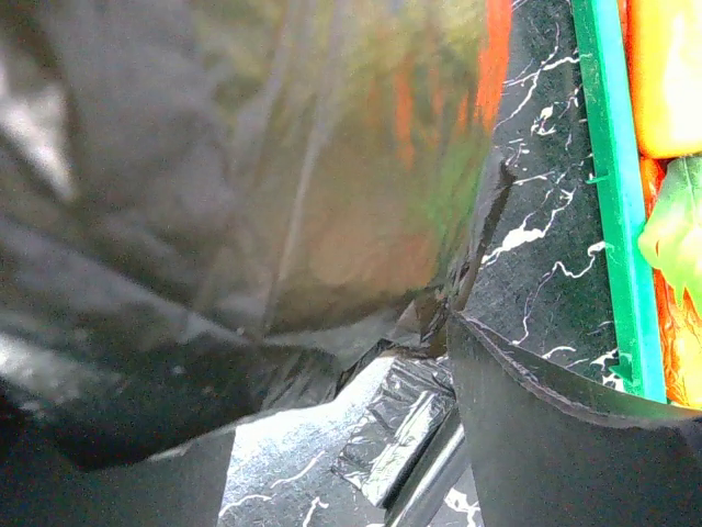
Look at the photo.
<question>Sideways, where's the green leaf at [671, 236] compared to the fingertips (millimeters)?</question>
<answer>170 right</answer>
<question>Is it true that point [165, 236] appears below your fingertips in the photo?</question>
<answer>no</answer>
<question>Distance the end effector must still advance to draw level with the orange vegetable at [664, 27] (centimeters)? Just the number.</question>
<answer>14.2</answer>
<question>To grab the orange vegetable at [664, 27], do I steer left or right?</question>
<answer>right</answer>
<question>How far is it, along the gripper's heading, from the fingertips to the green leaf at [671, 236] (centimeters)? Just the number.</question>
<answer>7.6</answer>
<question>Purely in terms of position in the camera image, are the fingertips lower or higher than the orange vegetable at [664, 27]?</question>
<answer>lower</answer>
